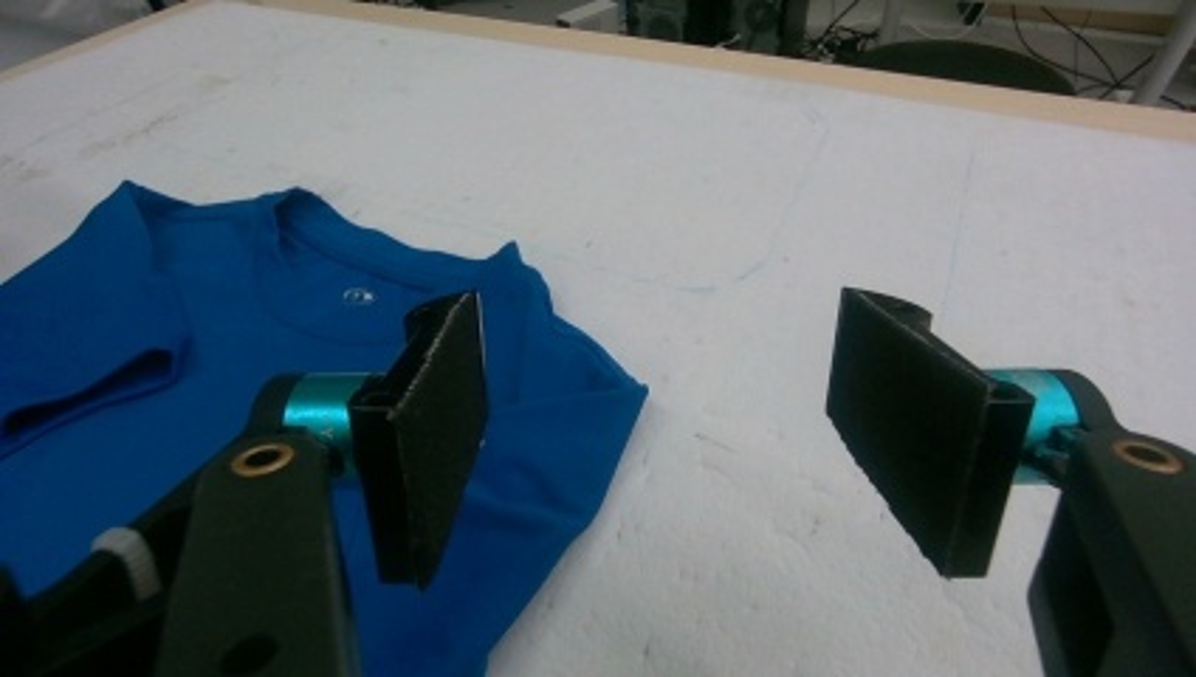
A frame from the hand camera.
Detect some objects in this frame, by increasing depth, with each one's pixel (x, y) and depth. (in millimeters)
1. blue t-shirt: [133, 351]; 250 mm
2. black round chair: [977, 63]; 878 mm

